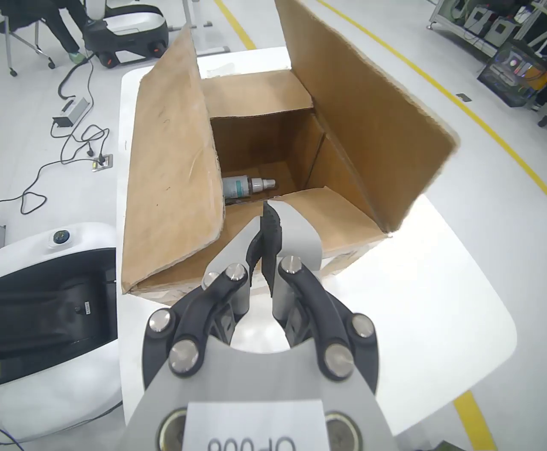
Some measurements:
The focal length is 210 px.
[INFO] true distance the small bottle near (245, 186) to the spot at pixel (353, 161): 199 millimetres
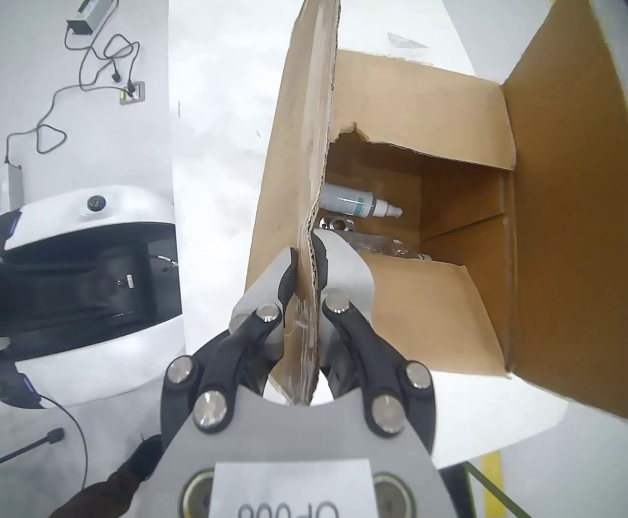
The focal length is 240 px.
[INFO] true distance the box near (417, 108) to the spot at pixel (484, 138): 72 millimetres
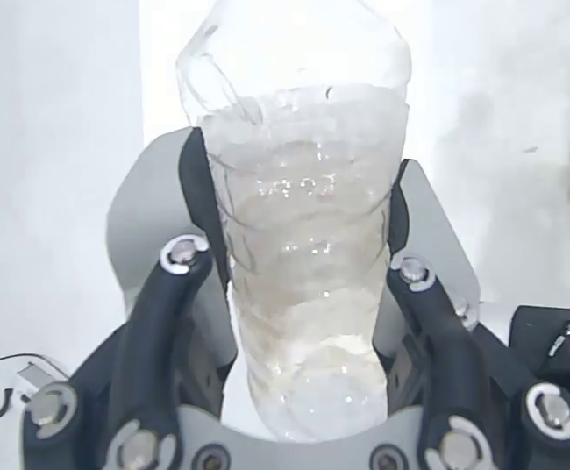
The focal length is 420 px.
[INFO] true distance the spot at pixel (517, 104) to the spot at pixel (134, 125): 1126 millimetres
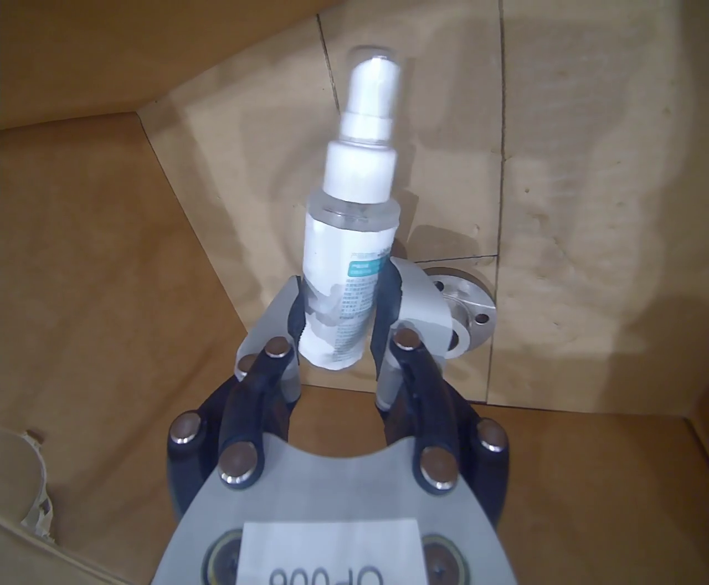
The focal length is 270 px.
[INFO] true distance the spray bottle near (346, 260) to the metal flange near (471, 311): 71 millimetres
